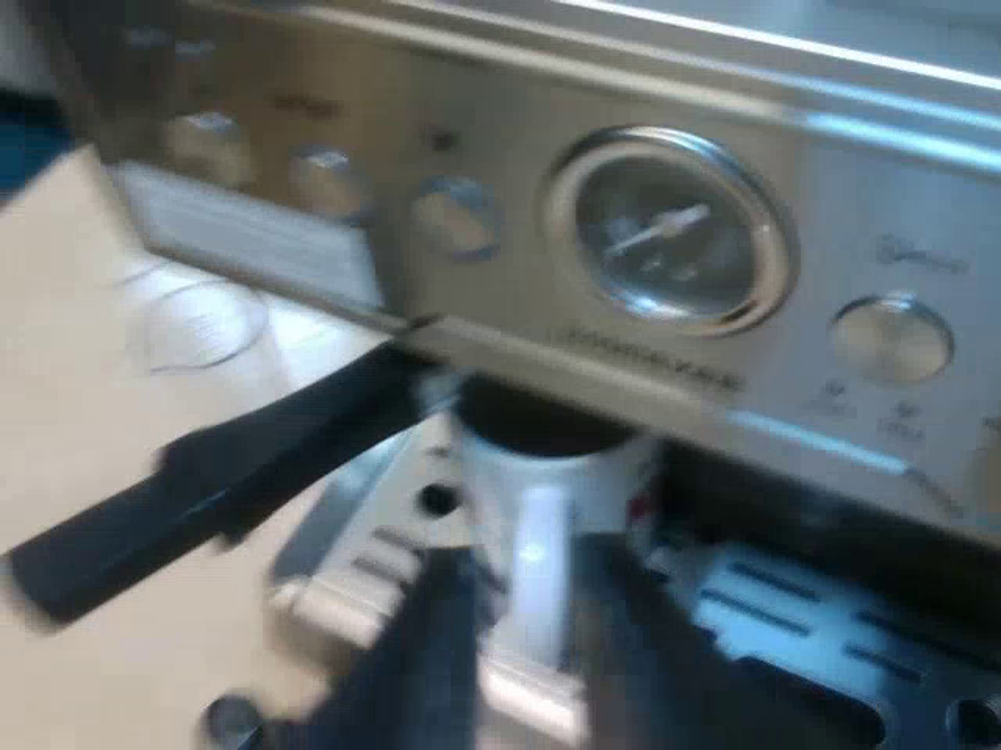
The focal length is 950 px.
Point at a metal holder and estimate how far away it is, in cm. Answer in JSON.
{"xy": [219, 477], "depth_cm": 25.0}
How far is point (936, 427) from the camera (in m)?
0.180
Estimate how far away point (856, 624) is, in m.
0.363
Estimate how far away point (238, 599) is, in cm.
44.6
